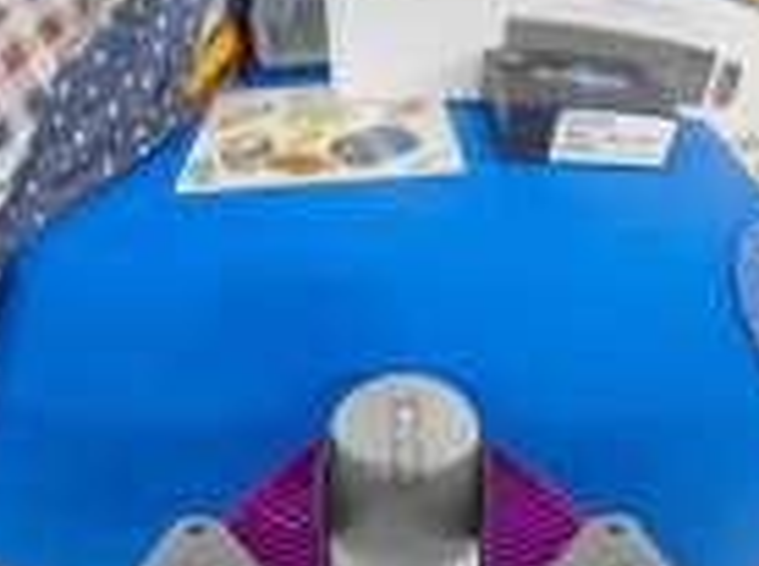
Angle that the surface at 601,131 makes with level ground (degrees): 88°
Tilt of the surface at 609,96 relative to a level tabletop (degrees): 5°
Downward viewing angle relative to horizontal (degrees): 50°
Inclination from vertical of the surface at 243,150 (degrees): 90°
